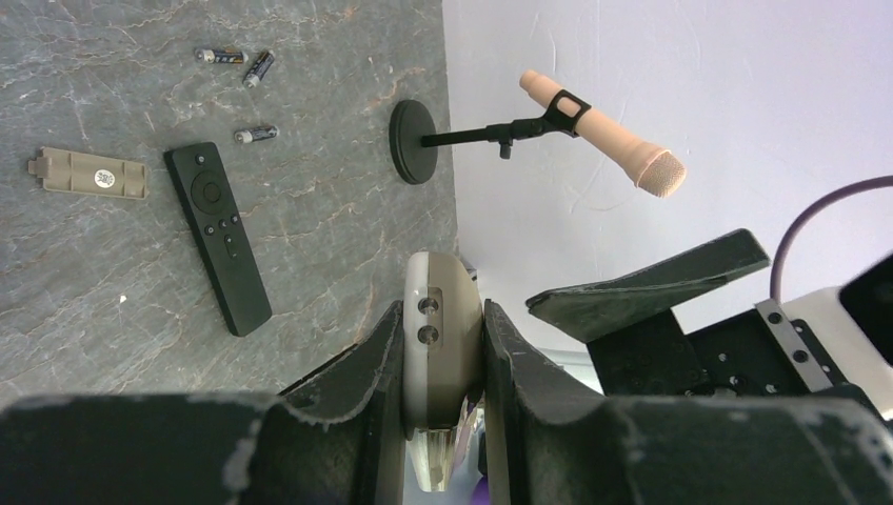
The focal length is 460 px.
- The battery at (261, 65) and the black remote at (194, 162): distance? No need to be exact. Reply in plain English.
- The distance from the battery at (261, 65) to the black remote at (194, 162) is 4 inches.
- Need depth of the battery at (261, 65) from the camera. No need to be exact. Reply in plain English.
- The z-distance from the camera to the battery at (261, 65) is 15 inches.
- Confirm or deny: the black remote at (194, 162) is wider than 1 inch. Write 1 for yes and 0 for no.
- 1
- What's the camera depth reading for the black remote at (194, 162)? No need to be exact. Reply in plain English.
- The black remote at (194, 162) is at a depth of 13 inches.
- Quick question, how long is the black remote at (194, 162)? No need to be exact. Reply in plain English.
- Tip to tip, the black remote at (194, 162) measures about 6 inches.
